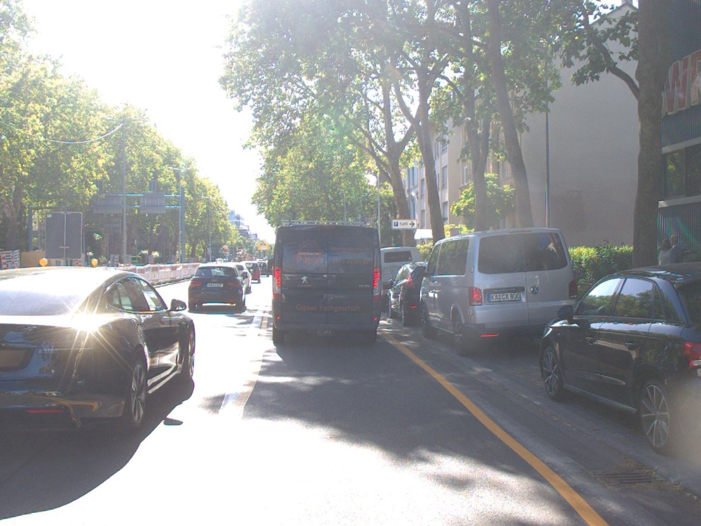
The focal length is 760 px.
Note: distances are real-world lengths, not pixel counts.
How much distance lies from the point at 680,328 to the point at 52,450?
5.10 m

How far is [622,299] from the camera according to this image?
271 inches

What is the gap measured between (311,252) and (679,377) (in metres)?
8.67

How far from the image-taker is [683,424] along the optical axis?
575 cm

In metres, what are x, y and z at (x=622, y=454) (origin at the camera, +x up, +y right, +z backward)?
(-1.50, 2.23, -6.17)

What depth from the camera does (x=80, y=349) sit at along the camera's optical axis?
19.4 feet

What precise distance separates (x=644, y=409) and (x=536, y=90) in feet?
50.8

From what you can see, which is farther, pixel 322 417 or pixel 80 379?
pixel 322 417

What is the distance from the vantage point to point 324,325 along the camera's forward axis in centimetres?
1361

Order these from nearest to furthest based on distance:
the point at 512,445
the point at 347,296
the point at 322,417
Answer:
the point at 512,445
the point at 322,417
the point at 347,296

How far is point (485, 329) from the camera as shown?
11.7 metres

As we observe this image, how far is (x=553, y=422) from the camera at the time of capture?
24.1ft

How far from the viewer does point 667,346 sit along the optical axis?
5962mm

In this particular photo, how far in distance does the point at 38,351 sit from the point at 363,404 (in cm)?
360

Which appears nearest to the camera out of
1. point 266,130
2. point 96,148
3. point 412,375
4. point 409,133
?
point 412,375

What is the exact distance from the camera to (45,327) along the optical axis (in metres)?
5.89

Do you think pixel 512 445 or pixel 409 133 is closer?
pixel 512 445

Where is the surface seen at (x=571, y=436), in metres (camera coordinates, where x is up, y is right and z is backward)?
(-1.50, 2.01, -6.85)

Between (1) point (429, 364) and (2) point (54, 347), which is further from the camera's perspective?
(1) point (429, 364)

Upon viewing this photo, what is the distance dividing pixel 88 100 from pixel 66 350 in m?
58.4

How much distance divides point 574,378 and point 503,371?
102 inches

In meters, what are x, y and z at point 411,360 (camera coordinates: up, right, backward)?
(-1.48, 0.97, -12.16)

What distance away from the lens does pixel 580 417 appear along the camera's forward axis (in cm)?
748
